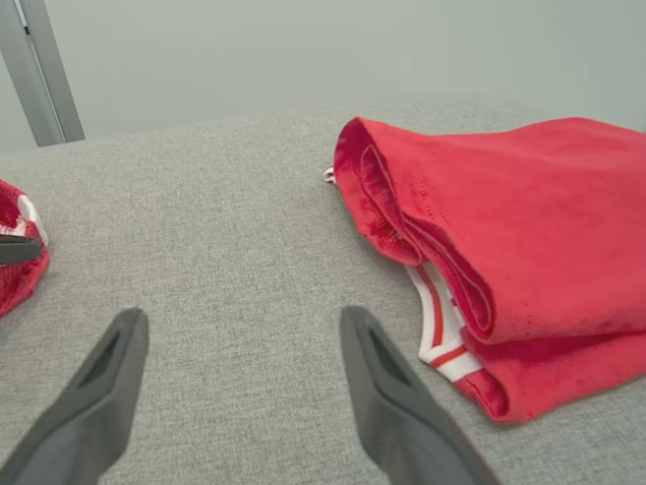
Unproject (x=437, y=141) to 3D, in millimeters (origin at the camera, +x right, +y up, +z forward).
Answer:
(57, 51, 272)

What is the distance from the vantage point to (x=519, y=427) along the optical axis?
7.28 inches

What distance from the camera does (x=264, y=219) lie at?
278 mm

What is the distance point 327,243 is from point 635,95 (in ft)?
2.81

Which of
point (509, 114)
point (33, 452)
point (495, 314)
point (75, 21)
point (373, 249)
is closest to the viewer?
point (33, 452)

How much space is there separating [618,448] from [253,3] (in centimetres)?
65.2

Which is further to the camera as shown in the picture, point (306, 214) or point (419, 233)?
point (306, 214)

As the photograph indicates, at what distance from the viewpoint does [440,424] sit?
0.08 m

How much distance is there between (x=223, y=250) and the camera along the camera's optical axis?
0.25m

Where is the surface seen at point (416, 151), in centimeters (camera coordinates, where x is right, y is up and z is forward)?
(4.4, 4.4, 25.7)

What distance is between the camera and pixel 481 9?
761 mm

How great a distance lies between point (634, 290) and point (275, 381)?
0.14 m

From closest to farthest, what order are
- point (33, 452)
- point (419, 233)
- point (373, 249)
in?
1. point (33, 452)
2. point (419, 233)
3. point (373, 249)

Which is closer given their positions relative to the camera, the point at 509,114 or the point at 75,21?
the point at 509,114

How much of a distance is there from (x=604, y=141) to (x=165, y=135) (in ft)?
0.97

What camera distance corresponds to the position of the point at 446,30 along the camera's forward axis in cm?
76.6

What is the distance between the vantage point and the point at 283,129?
397 mm

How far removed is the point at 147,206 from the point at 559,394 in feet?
0.75

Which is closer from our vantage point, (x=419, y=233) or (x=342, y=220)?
(x=419, y=233)

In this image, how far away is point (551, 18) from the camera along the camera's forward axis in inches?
31.40

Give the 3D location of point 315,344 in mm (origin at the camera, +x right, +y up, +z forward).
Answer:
(-3, -44, 207)

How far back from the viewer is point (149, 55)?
66.4 cm

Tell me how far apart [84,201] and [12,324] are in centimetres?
11.0
